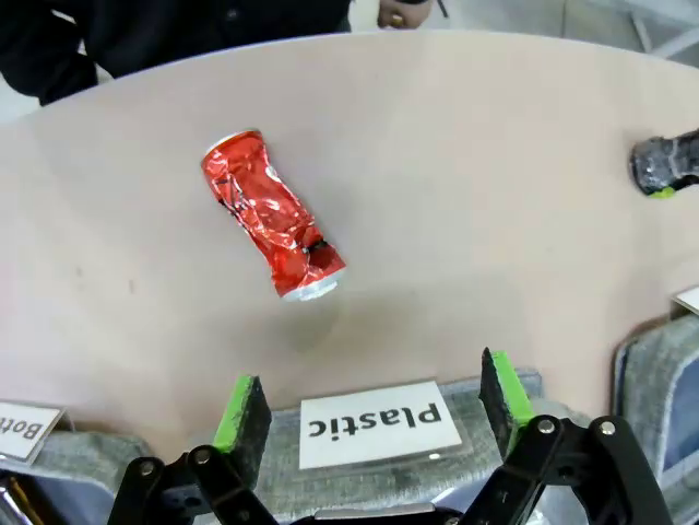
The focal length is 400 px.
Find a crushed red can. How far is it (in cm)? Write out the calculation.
Pixel: (274, 230)
Edges: (221, 141), (322, 295)
Size in pixels = √((322 - 221)² + (295 - 141)²) = 184 px
Actual size ≈ 12.5 cm
Depth = focal length × actual size / size in pixels = 400 × 12.5 / 184 = 27.2 cm
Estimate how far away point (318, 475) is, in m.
0.22
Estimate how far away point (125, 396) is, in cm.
29.5
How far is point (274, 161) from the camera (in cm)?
30.0
